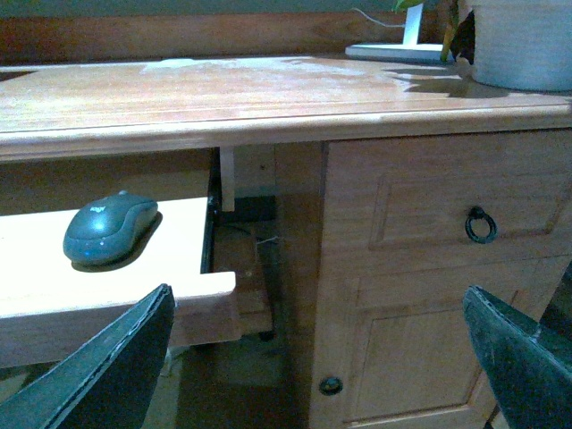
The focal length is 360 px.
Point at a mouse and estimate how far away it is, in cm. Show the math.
Pixel: (110, 229)
Endpoints: (83, 207), (133, 246)
Span in pixels = sqrt((133 - 83)^2 + (246 - 207)^2) = 63 px
True span ≈ 5.2 cm
Depth = focal length * true span / span in pixels = 360 * 5.2 / 63 = 29.7 cm
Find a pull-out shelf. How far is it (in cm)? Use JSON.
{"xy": [79, 296], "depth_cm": 21.9}
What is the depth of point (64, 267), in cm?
27.0
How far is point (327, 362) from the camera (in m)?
0.580
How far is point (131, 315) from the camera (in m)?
0.084
